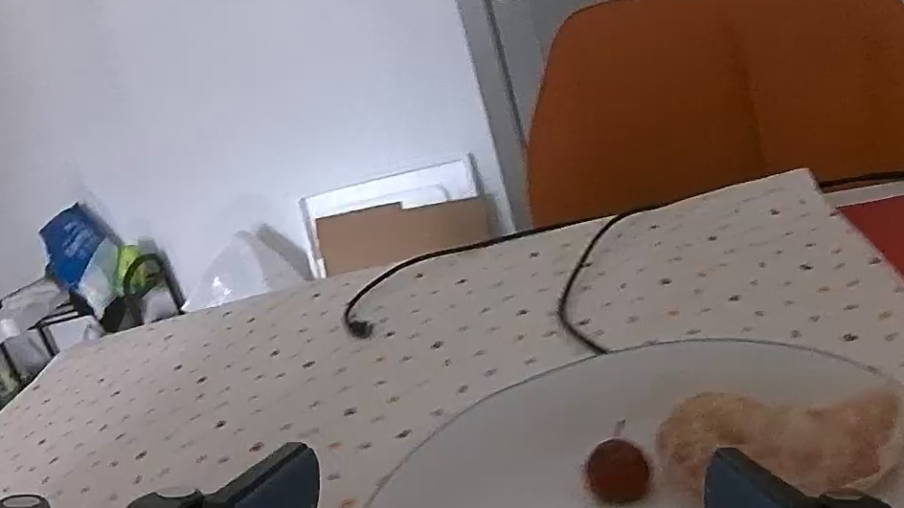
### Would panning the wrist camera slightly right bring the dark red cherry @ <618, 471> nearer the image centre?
yes

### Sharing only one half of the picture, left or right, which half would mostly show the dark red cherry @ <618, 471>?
right

